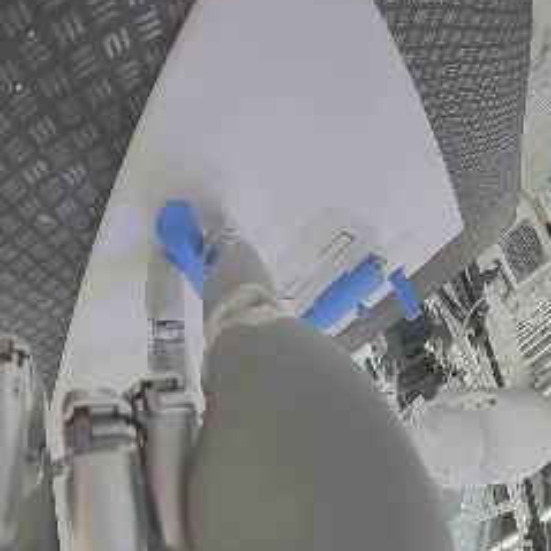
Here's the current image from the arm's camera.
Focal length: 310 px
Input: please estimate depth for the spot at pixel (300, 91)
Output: 4.2in from the camera.
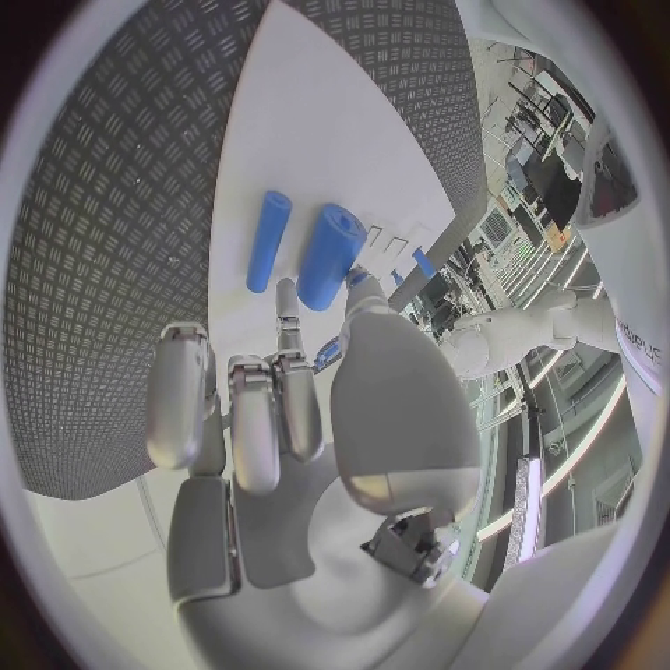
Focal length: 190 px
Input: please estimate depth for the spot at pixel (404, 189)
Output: 5.8in from the camera.
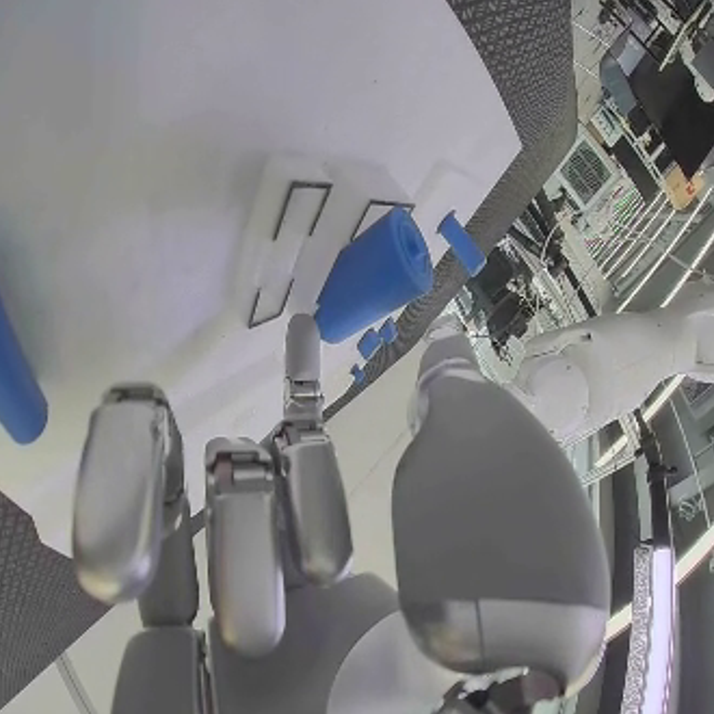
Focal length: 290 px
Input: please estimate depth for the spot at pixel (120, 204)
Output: 2.2in from the camera.
